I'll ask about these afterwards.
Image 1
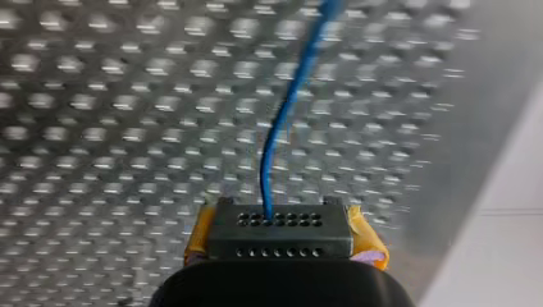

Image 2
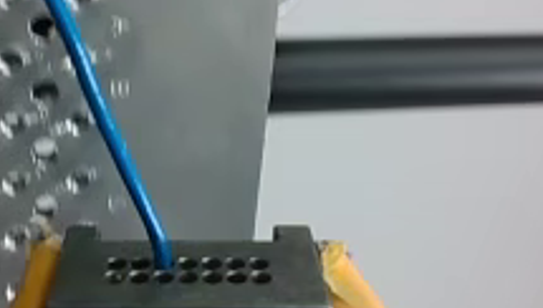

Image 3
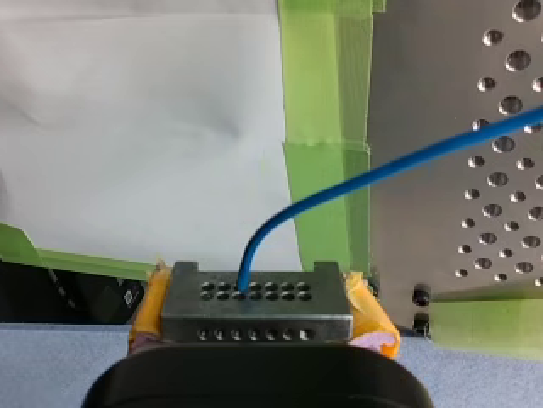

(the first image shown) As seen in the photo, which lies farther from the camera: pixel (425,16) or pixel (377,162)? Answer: Pixel (377,162).
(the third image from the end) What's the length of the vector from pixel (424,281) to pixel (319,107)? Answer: 19.6 cm.
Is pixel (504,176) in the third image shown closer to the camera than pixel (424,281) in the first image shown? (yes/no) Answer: Yes.
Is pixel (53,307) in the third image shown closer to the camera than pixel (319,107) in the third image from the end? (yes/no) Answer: No.
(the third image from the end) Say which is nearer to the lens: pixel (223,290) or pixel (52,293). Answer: Pixel (223,290).
